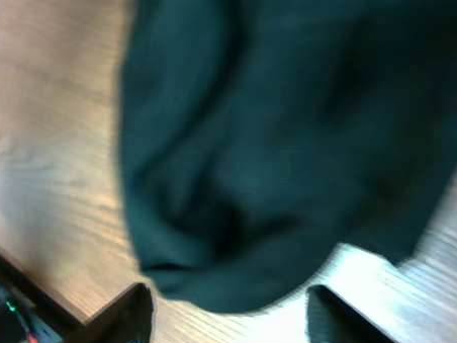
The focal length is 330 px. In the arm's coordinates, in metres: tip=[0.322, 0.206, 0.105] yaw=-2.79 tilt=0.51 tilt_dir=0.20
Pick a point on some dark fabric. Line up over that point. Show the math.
Dark fabric: at (302, 101)
Going straight down, the gripper lands at: (325, 182)
Error right in the picture ≈ -0.009 m
Error up in the picture ≈ 0.047 m
Picture right, in the arm's axes = (cos(yaw), sin(yaw)) = (cos(-2.79), sin(-2.79)) = (-0.939, -0.344)
Picture up, in the arm's axes = (-sin(yaw), cos(yaw)) = (0.344, -0.939)
Move = error right * picture right + error up * picture up = -0.009 * (-0.939, -0.344) + 0.047 * (0.344, -0.939) = (0.025, -0.041) m
Target = tip + move = (0.322, 0.206) + (0.025, -0.041) = (0.347, 0.165) m
Distance to move = sqrt(0.025^2 + (-0.041)^2) = 0.048 m
Lined up already (within 0.02 m)? 0.048 >= 0.02, so no
